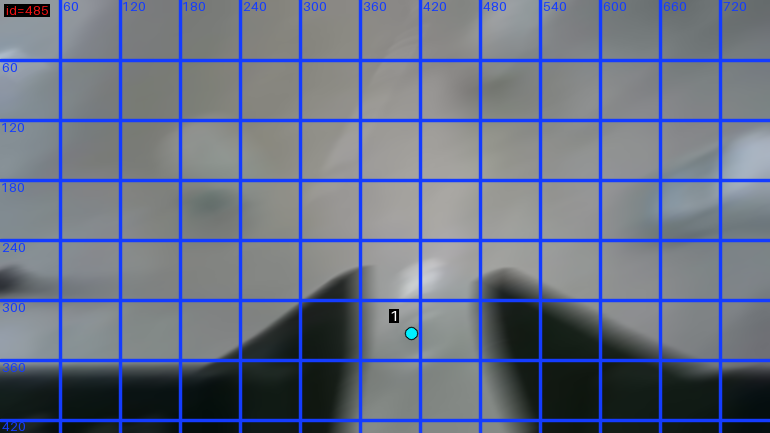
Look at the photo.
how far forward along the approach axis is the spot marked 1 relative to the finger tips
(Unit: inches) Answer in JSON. {"value_in": 3.9}
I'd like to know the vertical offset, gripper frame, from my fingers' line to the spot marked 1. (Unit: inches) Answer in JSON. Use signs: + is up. {"up_in": -3.5}
